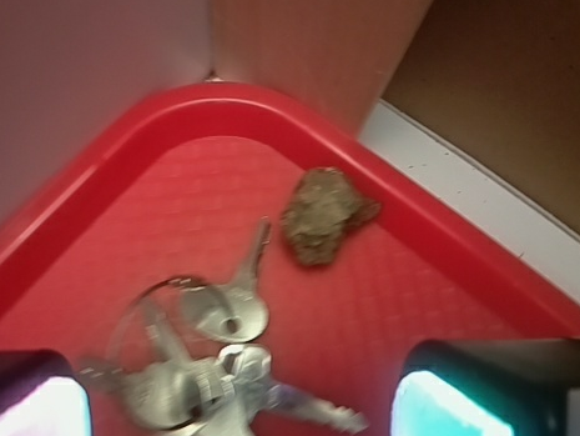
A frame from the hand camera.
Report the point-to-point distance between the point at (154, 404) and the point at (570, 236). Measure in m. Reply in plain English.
That's roughly 0.192m.
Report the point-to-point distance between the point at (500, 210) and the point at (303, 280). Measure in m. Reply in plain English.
That's roughly 0.097m.
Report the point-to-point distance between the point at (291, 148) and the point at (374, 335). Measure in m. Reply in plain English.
That's roughly 0.085m.
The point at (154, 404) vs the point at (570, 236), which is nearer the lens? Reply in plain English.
Looks like the point at (154, 404).
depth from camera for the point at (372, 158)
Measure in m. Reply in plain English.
Its depth is about 0.170m.
